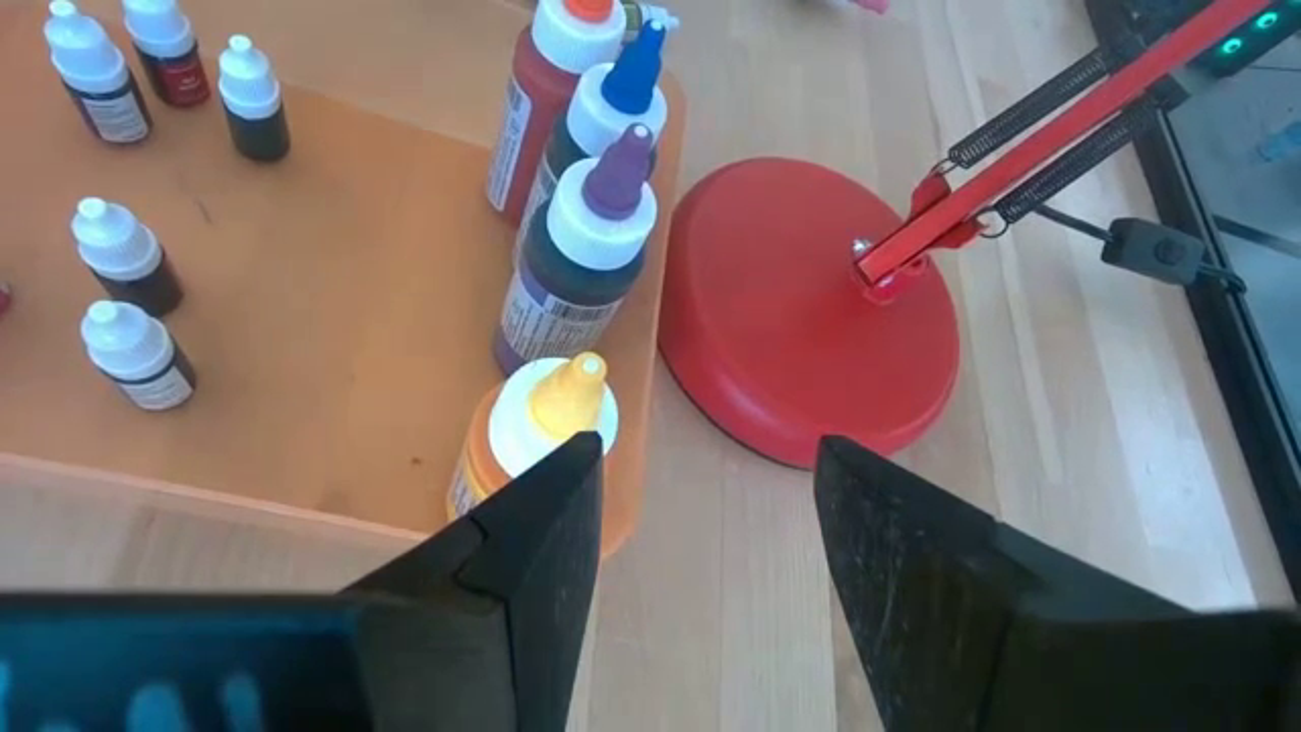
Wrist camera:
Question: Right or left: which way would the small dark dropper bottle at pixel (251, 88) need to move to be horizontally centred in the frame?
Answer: right

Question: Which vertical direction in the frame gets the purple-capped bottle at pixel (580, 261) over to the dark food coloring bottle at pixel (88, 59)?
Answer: up

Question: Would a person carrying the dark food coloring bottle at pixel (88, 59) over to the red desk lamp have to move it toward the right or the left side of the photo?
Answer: right

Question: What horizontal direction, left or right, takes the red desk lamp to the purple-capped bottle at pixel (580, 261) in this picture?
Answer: left

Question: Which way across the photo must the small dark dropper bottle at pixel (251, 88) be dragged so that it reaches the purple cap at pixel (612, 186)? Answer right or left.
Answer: right

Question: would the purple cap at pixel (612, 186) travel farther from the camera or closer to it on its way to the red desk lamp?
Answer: farther

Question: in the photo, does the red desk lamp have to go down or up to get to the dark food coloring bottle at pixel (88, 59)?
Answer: up

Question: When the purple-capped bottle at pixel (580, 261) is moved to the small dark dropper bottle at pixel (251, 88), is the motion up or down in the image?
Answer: up

